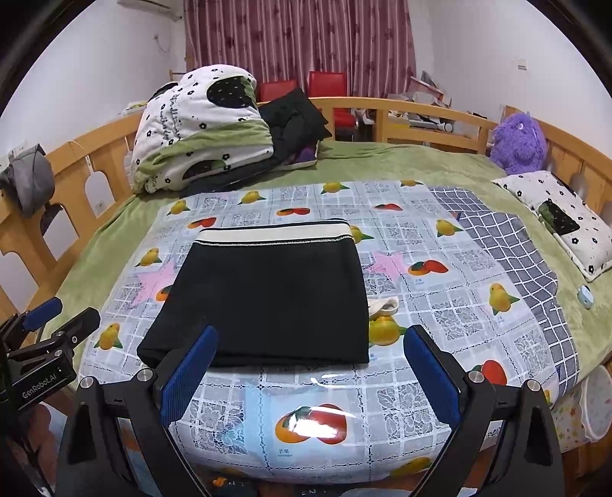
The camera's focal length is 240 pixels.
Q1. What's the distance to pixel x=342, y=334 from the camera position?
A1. 11.4 inches.

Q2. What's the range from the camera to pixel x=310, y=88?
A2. 71.1 inches.

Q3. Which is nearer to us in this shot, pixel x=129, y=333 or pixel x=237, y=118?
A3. Pixel x=129, y=333.

